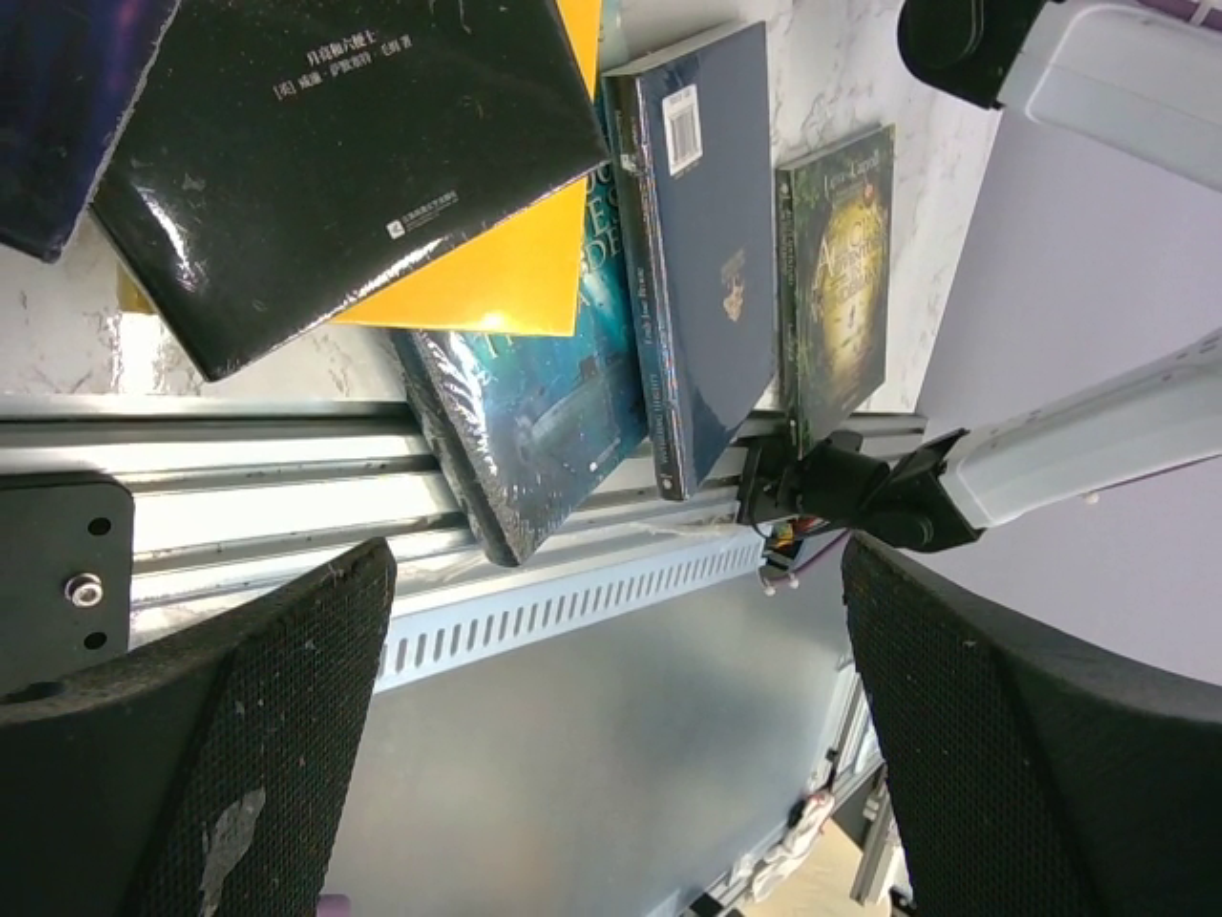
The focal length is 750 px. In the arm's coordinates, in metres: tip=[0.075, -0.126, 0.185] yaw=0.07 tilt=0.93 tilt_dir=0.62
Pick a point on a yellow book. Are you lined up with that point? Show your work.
Yellow book: pixel (510, 281)
Where the gripper would land, going straight down: (219, 367)
Offset right in the image ≈ 0.084 m
Offset up in the image ≈ 0.023 m
Image right, in the arm's axes = (cos(yaw), sin(yaw)) = (cos(0.07), sin(0.07)) = (0.998, 0.070)
Image up, in the arm's axes = (-sin(yaw), cos(yaw)) = (-0.070, 0.998)
Move = offset right × image right + offset up × image up = 0.084 × (0.998, 0.070) + 0.023 × (-0.070, 0.998) = (0.082, 0.029) m
New position = tip + move = (0.075, -0.126) + (0.082, 0.029) = (0.157, -0.097) m
Length of the move = √(0.082² + 0.029²) = 0.087 m
Lined up (within 0.02 m)? 0.087 ≥ 0.02, so no
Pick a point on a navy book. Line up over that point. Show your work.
Navy book: pixel (690, 104)
Where the gripper would land, going straight down: (219, 367)
Offset right in the image ≈ 0.205 m
Offset up in the image ≈ 0.082 m
Image right, in the arm's axes = (cos(yaw), sin(yaw)) = (cos(0.07), sin(0.07)) = (0.998, 0.070)
Image up, in the arm's axes = (-sin(yaw), cos(yaw)) = (-0.070, 0.998)
Move = offset right × image right + offset up × image up = 0.205 × (0.998, 0.070) + 0.082 × (-0.070, 0.998) = (0.199, 0.096) m
New position = tip + move = (0.075, -0.126) + (0.199, 0.096) = (0.274, -0.030) m
Length of the move = √(0.199² + 0.096²) = 0.221 m
Lined up before the move (within 0.02 m)? 0.221 ≥ 0.02, so no
